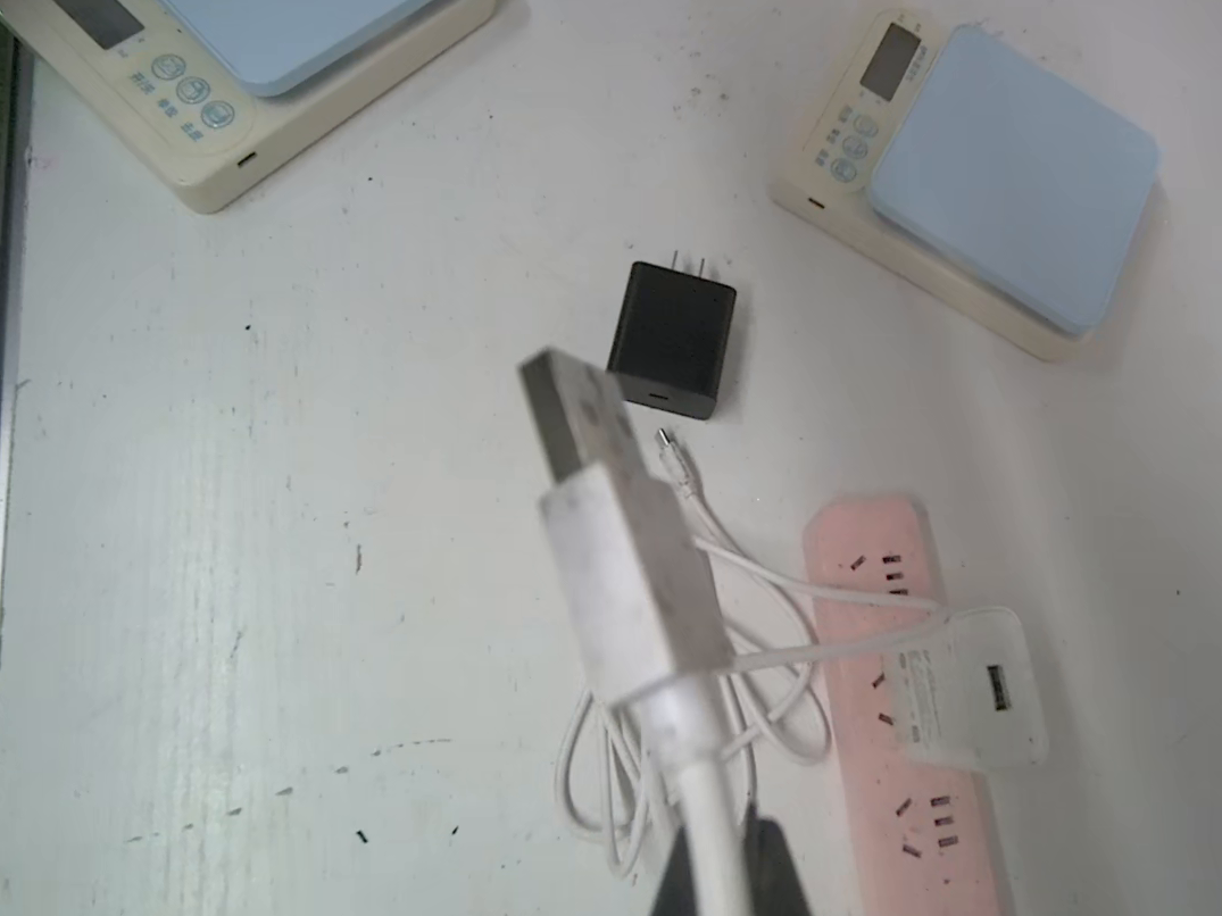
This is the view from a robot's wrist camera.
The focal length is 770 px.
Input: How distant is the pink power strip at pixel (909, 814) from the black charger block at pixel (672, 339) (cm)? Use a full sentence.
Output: Measured point to point, the black charger block at pixel (672, 339) and the pink power strip at pixel (909, 814) are 19.1 centimeters apart.
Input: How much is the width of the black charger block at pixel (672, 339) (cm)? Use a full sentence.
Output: From the image, the width of the black charger block at pixel (672, 339) is estimated at 4.6 centimeters.
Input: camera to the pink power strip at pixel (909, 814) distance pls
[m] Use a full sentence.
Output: From where the picture was taken, the pink power strip at pixel (909, 814) is about 0.278 meters away.
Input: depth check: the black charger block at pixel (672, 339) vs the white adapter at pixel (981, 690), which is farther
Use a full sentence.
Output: Between the white adapter at pixel (981, 690) and the black charger block at pixel (672, 339), the one that lies farther from the camera is the black charger block.
